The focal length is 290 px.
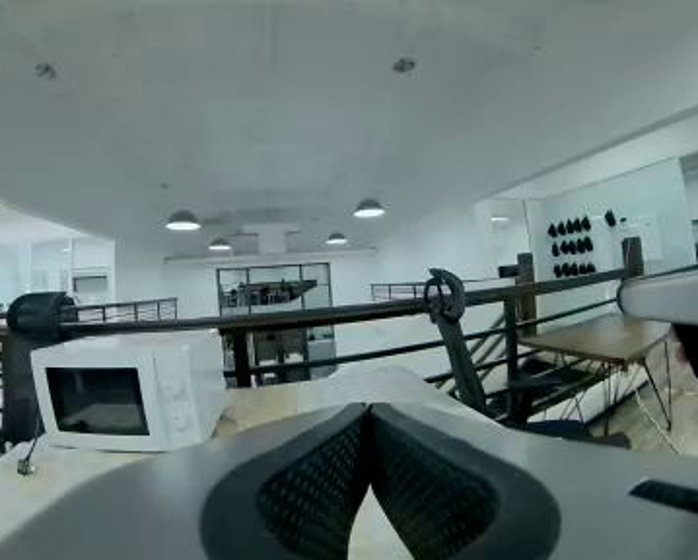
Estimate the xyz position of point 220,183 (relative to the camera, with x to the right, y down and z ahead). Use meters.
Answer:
(-2.208, -1.626, 4.667)

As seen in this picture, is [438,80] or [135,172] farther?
[135,172]

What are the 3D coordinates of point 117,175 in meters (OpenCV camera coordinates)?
(-3.377, -1.459, 3.513)

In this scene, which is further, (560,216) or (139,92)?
(560,216)

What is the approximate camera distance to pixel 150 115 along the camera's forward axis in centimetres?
279.2

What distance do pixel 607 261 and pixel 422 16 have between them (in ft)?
13.783

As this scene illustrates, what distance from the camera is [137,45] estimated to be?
1.872 meters

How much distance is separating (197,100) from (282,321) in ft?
10.097

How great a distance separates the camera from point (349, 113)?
342.2cm

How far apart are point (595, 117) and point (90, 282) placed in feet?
24.749

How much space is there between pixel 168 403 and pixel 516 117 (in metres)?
3.915

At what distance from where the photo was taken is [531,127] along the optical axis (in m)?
2.666

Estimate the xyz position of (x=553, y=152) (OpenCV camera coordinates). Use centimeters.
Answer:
(214.4, -132.6, 252.8)

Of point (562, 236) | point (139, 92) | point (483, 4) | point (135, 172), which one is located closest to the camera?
point (483, 4)

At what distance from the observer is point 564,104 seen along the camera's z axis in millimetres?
2251

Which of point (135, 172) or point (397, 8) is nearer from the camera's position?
point (397, 8)

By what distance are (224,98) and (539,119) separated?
11.566 feet

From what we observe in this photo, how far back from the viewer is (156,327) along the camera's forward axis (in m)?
1.056

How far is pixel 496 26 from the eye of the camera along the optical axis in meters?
2.055

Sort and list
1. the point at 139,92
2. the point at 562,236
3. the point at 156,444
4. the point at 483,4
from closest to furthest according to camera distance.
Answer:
the point at 156,444 < the point at 483,4 < the point at 139,92 < the point at 562,236

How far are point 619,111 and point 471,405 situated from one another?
2.993 m

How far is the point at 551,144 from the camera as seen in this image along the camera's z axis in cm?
252.0

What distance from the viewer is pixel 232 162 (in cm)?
414.1
